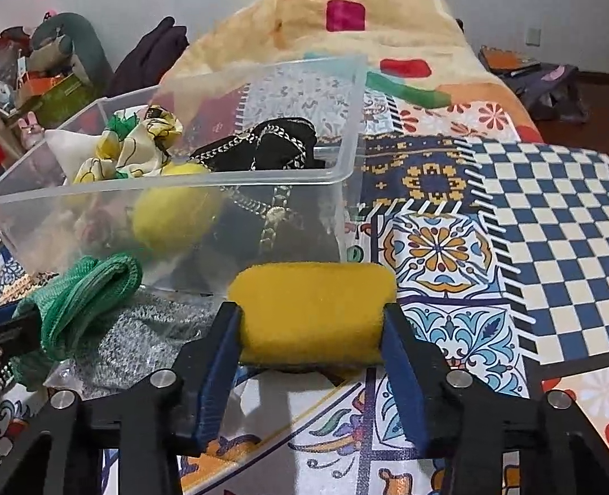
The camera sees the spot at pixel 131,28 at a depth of 134.8 centimeters.
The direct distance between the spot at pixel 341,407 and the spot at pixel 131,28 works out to 190.9 centimeters.
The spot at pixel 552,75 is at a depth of 95.8 centimeters.
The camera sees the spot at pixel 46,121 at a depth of 122.2 centimeters.
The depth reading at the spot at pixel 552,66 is 98.1 centimeters.
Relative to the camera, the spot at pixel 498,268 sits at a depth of 15.7 centimeters.
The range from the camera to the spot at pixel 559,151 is 20.9 centimeters.
